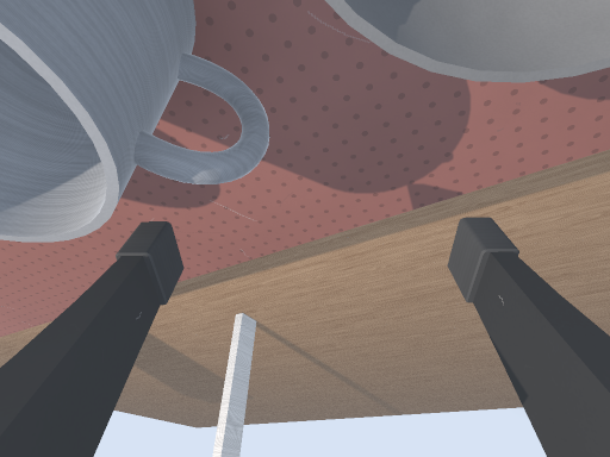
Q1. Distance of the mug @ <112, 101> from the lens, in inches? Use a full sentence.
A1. From the viewpoint of this photo, the mug @ <112, 101> is 3.1 inches away.

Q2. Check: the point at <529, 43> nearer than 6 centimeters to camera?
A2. No.

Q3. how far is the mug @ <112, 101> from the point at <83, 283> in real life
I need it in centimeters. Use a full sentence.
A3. From the point at <83, 283> to the mug @ <112, 101> it is 29.2 centimeters.

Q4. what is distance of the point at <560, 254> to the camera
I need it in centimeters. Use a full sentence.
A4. In this image, the depth of the point at <560, 254> is roughly 133.8 centimeters.

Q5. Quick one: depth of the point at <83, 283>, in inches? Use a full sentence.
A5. The estimated depth of the point at <83, 283> from the camera is 12.2 inches.

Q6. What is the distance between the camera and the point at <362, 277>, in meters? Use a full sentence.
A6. Relative to the camera, the point at <362, 277> sits at a depth of 1.530 meters.

